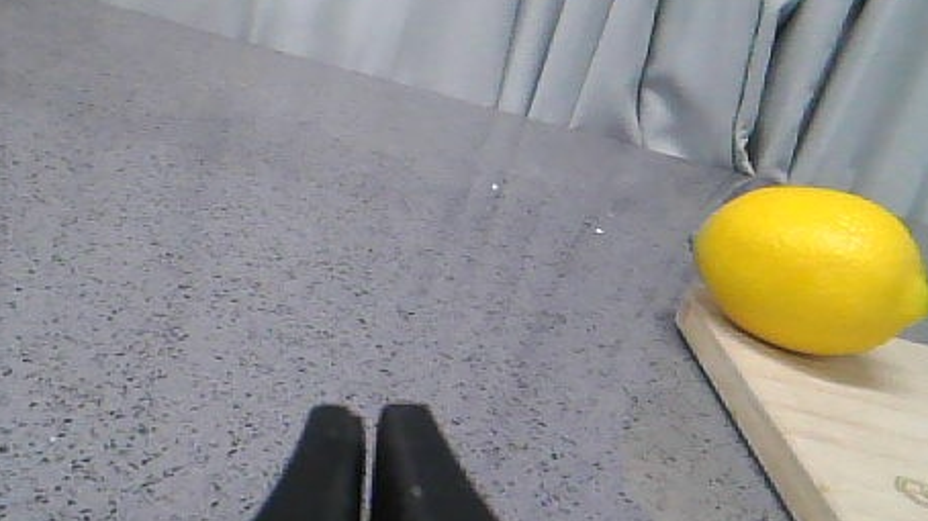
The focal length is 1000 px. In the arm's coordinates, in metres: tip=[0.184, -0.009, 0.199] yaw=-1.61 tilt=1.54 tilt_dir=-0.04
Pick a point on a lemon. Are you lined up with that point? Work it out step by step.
Lemon: at (812, 268)
Where the gripper would land if lowered vertically: below the image
Offset right in the image ≈ 0.189 m
Offset up in the image ≈ 0.252 m
Image right, in the arm's axes = (cos(yaw), sin(yaw)) = (cos(-1.61), sin(-1.61)) = (-0.039, -0.999)
Image up, in the arm's axes = (-sin(yaw), cos(yaw)) = (0.999, -0.039)
Move = offset right * image right + offset up * image up = 0.189 * (-0.039, -0.999) + 0.252 * (0.999, -0.039) = (0.244, -0.199) m
Goal = tip + move = (0.184, -0.009) + (0.244, -0.199) = (0.428, -0.208) m
Length of the move = sqrt(0.244^2 + (-0.199)^2) = 0.315 m
Lined up (within 0.02 m)? 0.315 >= 0.02, so no
